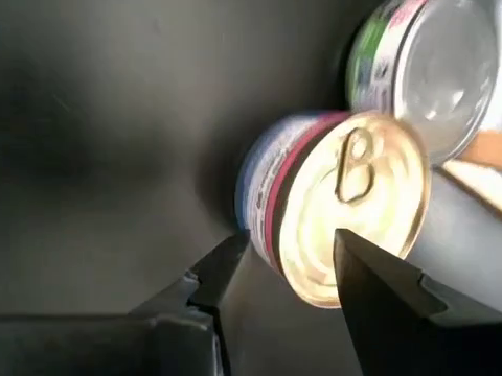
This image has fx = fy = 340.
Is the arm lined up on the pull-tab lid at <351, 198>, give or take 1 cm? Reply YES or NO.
NO
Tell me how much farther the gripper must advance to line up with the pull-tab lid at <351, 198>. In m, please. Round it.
Something like 0.03 m.
